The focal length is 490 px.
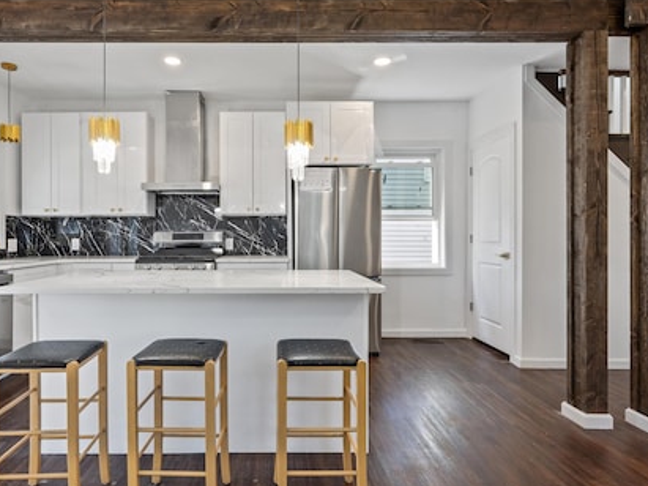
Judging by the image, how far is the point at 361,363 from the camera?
1.97 m

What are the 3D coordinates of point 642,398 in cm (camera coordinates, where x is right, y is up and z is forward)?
(190, -93, 308)

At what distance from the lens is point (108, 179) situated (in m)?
4.75

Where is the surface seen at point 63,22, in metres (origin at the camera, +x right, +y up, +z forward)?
(-1.58, 1.33, 2.85)

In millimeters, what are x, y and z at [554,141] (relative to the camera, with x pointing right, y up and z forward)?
(1972, 879, 4350)

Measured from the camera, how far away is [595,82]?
3058mm

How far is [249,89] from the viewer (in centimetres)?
476

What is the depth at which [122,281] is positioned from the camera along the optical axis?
8.06ft

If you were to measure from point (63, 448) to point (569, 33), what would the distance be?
150 inches

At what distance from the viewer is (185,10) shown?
9.56 feet

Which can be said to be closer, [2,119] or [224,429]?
[224,429]

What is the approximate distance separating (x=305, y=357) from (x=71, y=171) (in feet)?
12.6

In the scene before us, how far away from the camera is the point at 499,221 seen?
15.5 ft

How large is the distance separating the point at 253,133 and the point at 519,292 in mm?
2879

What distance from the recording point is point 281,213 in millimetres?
4897

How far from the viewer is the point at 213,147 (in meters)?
5.14

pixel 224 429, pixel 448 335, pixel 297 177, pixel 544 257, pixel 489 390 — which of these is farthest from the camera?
pixel 448 335

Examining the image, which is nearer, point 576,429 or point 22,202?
point 576,429

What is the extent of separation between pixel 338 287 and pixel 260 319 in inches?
20.1

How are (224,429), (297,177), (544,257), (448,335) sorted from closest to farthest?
1. (224,429)
2. (297,177)
3. (544,257)
4. (448,335)

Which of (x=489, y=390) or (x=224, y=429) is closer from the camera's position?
(x=224, y=429)

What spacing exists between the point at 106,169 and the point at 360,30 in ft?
5.61

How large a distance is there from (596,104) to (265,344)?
2.43 m
